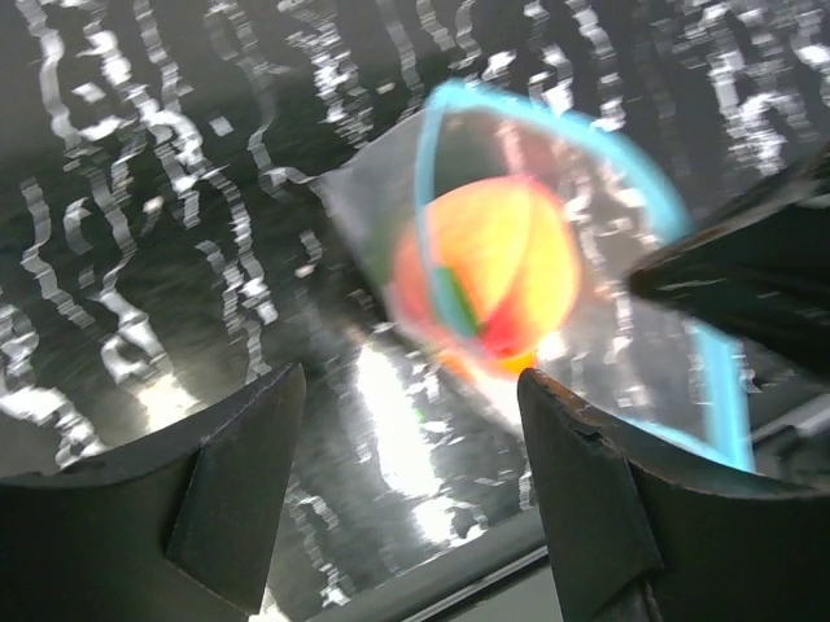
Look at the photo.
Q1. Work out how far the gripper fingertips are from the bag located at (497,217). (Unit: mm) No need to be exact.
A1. roughly 82 mm

